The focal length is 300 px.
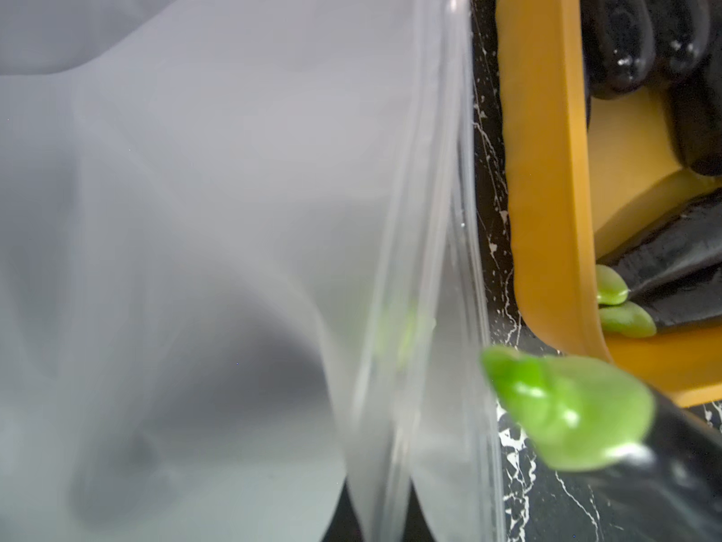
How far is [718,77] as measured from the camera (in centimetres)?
17.5

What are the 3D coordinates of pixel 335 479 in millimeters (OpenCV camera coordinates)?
(-15, 116, 184)

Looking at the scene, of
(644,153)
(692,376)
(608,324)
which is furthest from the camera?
(644,153)

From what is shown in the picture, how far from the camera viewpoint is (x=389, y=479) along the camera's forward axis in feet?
0.234

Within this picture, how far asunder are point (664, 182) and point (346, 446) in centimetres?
27.9

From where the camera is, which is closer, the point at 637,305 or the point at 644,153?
the point at 637,305

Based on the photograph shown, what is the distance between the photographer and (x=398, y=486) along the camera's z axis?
0.069 metres

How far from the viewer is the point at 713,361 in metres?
0.153

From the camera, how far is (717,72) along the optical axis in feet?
0.573

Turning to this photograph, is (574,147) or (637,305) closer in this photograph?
(574,147)

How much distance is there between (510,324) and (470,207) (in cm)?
7.8

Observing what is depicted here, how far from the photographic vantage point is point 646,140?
0.201m

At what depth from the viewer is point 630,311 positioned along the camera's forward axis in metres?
0.178

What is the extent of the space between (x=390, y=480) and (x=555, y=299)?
0.118m

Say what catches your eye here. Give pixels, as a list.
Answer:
- translucent zip-top bag (236, 235)

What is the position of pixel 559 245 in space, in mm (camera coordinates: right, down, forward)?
(91, -11, 132)

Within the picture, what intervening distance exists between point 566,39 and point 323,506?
24.8cm

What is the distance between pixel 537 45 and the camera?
0.130m
